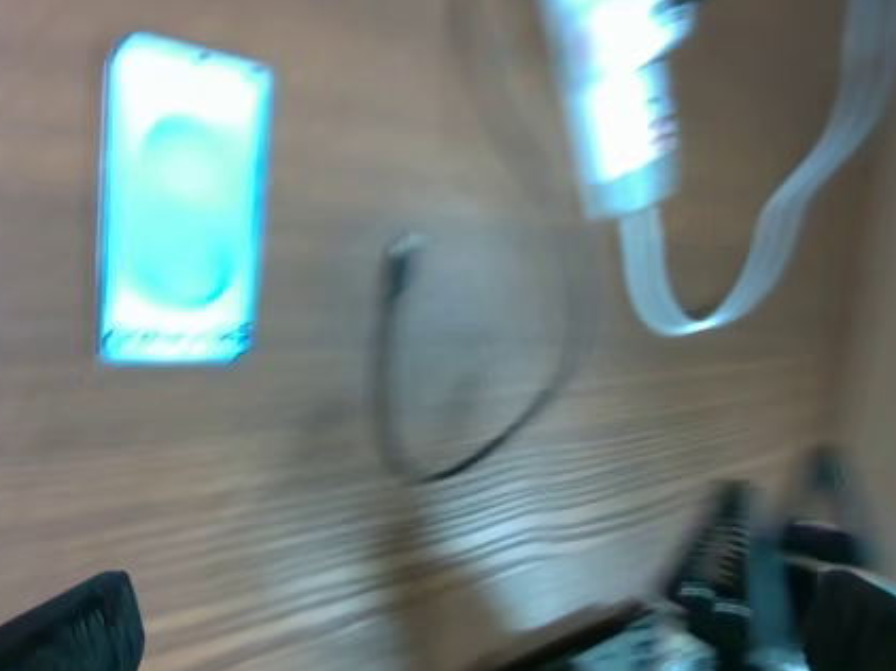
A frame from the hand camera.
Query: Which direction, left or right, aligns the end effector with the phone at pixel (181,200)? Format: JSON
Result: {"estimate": "left"}
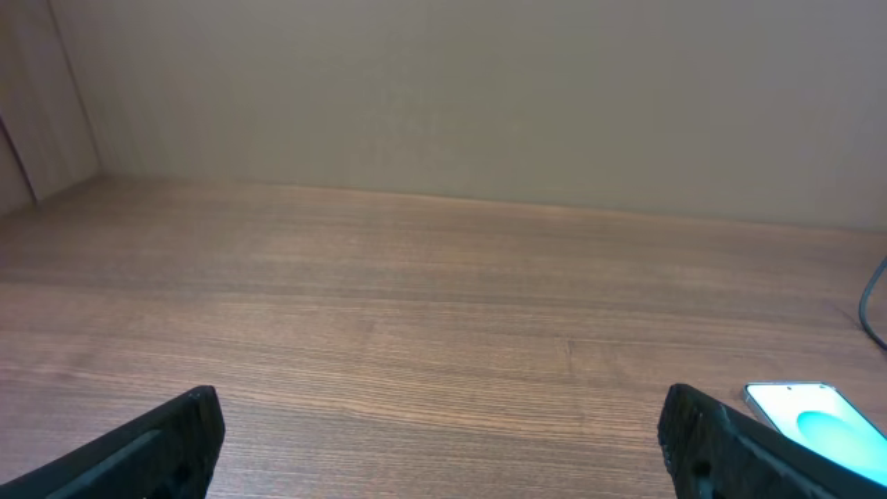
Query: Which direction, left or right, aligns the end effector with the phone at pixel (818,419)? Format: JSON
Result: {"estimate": "right"}
